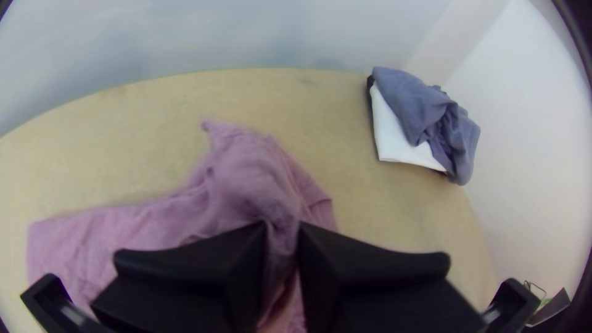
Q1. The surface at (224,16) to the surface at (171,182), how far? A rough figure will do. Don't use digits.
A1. Ten inches

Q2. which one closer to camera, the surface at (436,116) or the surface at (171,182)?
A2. The surface at (171,182)

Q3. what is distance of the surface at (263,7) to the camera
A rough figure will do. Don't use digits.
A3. Ten inches

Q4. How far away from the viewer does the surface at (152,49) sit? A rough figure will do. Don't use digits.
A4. Nine inches

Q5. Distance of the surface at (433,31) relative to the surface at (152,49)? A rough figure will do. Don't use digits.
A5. Thirty-five inches

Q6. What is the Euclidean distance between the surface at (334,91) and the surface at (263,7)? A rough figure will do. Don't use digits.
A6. Eight inches

